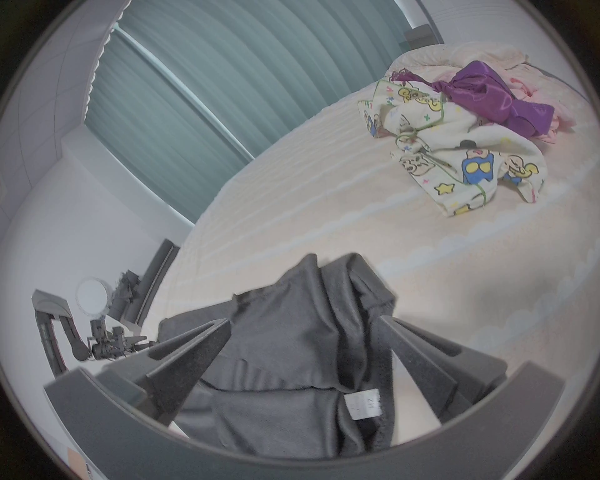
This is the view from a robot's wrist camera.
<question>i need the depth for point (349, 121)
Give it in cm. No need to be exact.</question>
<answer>It's 42 cm away.</answer>
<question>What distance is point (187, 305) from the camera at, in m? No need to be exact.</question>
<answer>Looks like 0.36 m.</answer>
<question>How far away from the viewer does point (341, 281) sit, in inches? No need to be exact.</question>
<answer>Estimated at 5 in.</answer>
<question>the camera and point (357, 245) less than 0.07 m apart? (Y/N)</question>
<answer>N</answer>
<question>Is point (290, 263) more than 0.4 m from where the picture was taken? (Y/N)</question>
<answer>N</answer>
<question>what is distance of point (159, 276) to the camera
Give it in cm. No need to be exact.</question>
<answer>166 cm.</answer>
